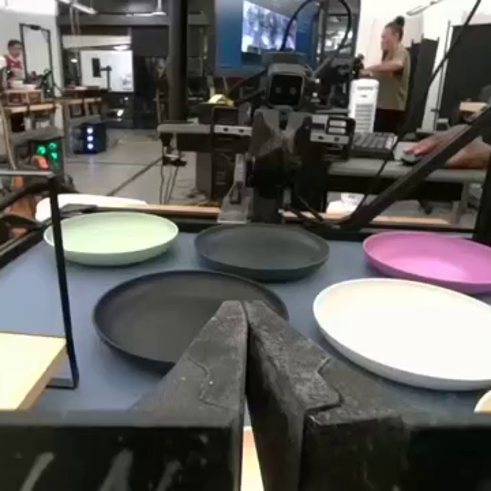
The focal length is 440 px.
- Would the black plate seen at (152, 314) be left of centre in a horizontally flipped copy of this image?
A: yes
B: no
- B: no
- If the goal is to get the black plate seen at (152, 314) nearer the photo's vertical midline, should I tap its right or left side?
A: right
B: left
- B: left
